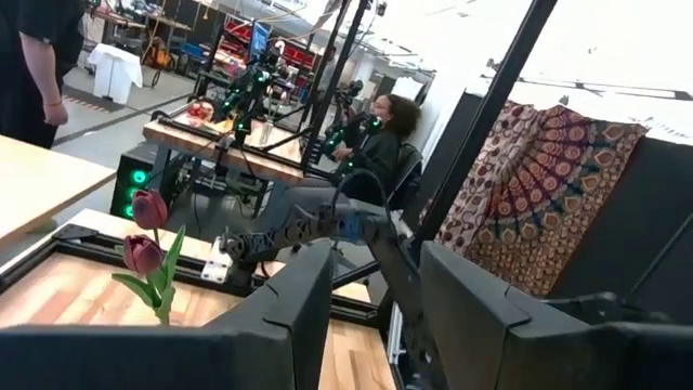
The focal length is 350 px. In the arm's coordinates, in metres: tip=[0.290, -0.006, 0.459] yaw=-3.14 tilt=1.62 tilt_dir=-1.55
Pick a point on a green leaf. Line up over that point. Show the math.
Green leaf: pixel (138, 286)
Spot straight below the gripper: below the image
Offset right in the image: about -0.180 m
Offset up in the image: about 0.250 m
Image right, in the arm's axes = (cos(yaw), sin(yaw)) = (cos(-3.14), sin(-3.14)) = (-1.000, -0.002)
Image up, in the arm's axes = (-sin(yaw), cos(yaw)) = (0.002, -1.000)
Move = offset right * image right + offset up * image up = -0.180 * (-1.000, -0.002) + 0.250 * (0.002, -1.000) = (0.180, -0.250) m
Goal = tip + move = (0.290, -0.006) + (0.180, -0.250) = (0.470, -0.256) m
Distance to move = sqrt(0.180^2 + (-0.250)^2) = 0.308 m
Lined up before moving (within 0.02 m)? 0.308 >= 0.02, so no
